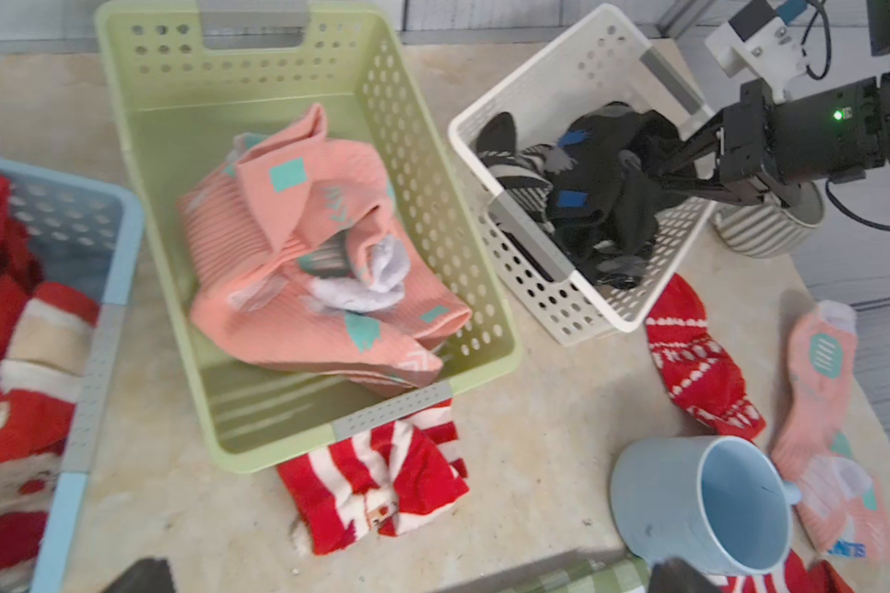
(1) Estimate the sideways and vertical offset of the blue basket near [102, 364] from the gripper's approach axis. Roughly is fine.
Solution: Left by 15 cm; down by 5 cm
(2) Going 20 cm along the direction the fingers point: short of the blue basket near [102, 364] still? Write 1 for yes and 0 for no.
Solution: 0
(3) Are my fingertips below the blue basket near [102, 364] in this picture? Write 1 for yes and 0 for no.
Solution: 1
